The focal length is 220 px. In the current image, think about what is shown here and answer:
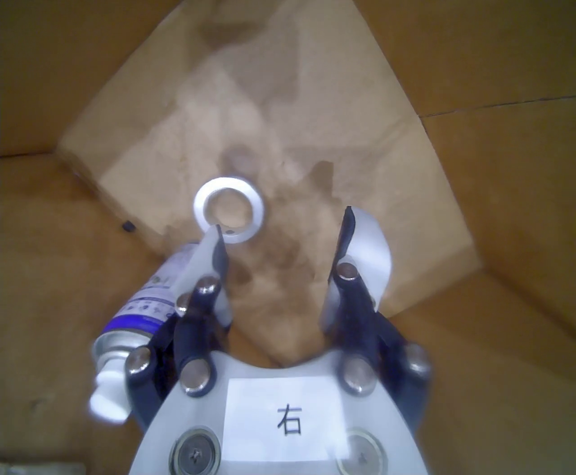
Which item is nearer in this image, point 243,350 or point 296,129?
point 296,129

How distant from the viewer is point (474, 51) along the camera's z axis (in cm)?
7.5

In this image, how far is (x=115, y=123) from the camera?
14.3 cm

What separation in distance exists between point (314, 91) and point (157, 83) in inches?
3.96

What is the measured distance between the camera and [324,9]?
0.12 meters

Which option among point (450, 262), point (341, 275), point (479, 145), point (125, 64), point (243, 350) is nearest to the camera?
point (341, 275)

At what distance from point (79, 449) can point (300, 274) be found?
0.16 meters

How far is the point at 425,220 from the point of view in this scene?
167 millimetres

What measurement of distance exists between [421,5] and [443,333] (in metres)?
0.20

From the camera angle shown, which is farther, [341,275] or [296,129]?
[296,129]

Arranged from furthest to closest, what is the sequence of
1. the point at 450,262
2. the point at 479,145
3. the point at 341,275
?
the point at 450,262, the point at 479,145, the point at 341,275

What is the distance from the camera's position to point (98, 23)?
10.1 cm

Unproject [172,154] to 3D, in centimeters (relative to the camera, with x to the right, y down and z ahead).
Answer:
(-7.8, -5.4, 15.1)

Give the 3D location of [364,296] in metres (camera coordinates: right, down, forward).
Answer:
(0.028, 0.023, 0.074)

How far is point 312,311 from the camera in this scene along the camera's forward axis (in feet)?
0.67

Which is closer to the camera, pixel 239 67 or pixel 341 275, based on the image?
pixel 341 275

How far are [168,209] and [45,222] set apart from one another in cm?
7.2

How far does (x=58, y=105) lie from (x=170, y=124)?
0.07 metres

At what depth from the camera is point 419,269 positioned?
184 millimetres

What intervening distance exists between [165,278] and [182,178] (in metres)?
0.07

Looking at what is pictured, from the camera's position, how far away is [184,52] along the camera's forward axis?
0.418ft

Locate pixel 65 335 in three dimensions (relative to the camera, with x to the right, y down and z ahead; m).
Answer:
(-0.112, 0.054, 0.105)

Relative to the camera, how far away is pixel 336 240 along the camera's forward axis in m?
0.17
